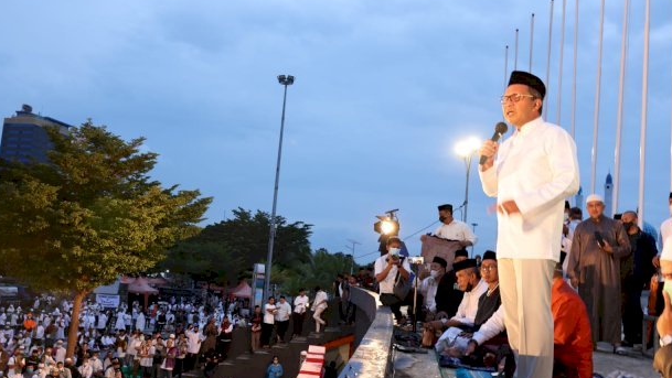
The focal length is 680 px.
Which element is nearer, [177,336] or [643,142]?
[643,142]

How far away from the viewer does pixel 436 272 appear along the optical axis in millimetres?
11085

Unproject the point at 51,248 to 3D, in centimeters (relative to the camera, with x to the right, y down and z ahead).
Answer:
(-1233, 258, 2961)

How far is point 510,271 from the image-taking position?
13.5 ft

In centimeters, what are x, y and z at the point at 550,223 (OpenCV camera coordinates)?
(126, 20, 400)

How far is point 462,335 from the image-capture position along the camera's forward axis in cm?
676

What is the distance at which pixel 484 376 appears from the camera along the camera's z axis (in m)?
5.59

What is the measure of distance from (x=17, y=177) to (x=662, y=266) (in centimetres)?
3522

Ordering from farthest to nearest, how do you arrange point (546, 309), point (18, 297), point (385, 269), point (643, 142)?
1. point (18, 297)
2. point (643, 142)
3. point (385, 269)
4. point (546, 309)

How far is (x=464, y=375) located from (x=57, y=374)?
18.8m

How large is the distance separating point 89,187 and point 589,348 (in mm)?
30553

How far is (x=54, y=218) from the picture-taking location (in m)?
29.9

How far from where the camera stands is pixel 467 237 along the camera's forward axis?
10.9m

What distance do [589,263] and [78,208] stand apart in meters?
25.4

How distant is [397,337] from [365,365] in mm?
4287

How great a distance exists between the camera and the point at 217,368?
24111 millimetres

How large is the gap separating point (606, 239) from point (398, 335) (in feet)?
9.42

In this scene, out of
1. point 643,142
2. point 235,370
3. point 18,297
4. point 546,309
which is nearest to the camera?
point 546,309

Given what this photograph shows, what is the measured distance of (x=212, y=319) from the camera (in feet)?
91.2

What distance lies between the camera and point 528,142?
162 inches

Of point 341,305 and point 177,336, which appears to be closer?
point 341,305

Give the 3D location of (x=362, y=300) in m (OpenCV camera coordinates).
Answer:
(0.66, 2.76, 16.87)
